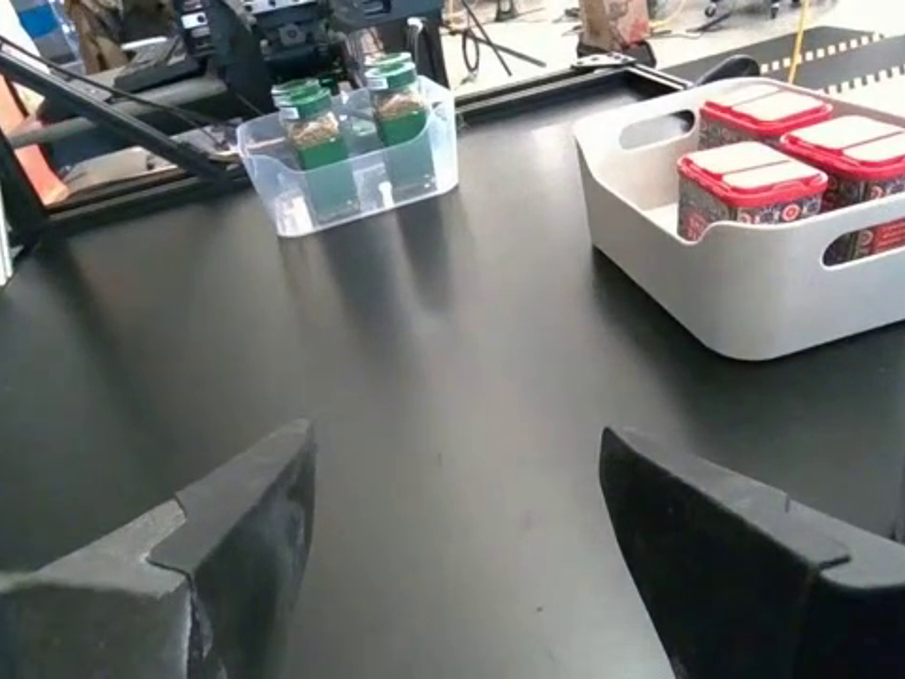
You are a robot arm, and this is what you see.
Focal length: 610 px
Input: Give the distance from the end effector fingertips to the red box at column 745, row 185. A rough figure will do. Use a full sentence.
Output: From the end effector fingertips to the red box at column 745, row 185 it is 250 mm.
